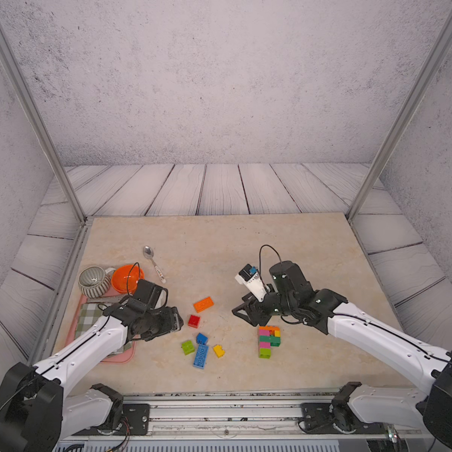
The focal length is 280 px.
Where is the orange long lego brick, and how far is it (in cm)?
(207, 303), 96.8 cm
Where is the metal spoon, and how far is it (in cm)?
(148, 251), 109.5 cm
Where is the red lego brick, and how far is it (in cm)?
(194, 321), 91.3 cm
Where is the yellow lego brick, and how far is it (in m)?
(219, 352), 0.856 m
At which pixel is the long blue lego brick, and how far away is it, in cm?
(202, 352), 84.7 cm
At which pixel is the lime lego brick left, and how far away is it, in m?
(188, 347), 0.859 m
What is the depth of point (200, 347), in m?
0.861
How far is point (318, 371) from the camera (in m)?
0.824
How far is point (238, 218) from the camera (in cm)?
124.5
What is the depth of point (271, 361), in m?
0.847
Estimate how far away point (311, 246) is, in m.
1.130
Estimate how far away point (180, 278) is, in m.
1.036
